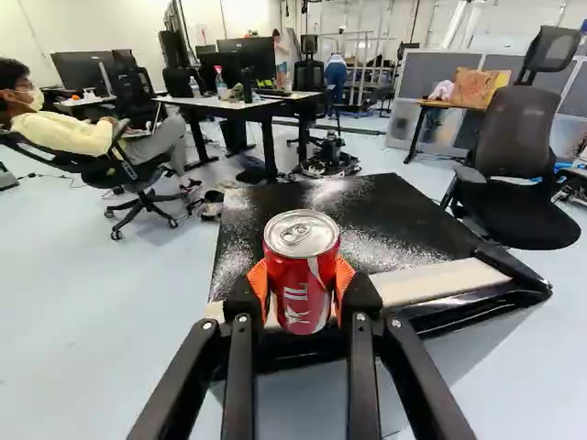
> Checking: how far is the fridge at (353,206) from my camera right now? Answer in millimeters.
483 millimeters
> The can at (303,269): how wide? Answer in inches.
2.0 inches
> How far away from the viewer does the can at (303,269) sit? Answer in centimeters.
15.6 centimeters
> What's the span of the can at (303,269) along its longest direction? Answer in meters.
0.114 meters
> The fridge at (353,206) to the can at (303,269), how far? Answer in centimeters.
35.5 centimeters
